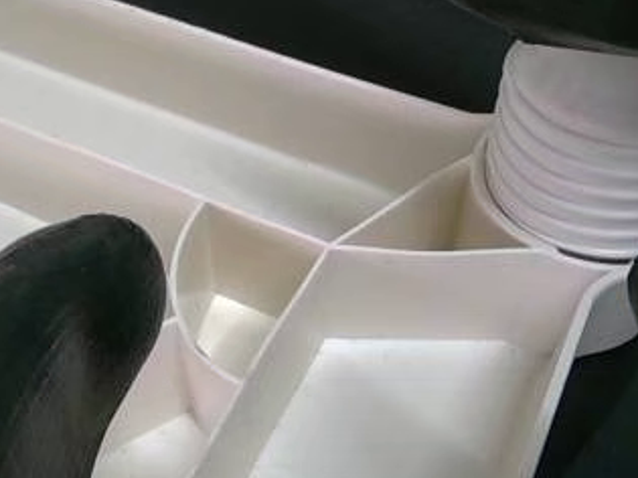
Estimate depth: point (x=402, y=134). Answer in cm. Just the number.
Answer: 24.2
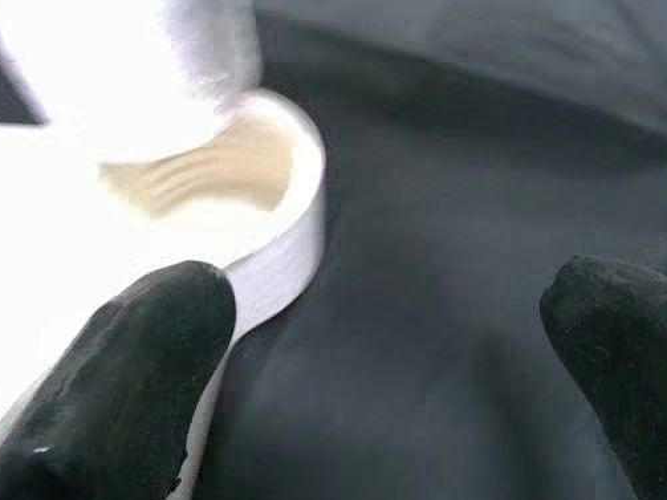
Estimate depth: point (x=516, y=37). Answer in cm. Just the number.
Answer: 23.7
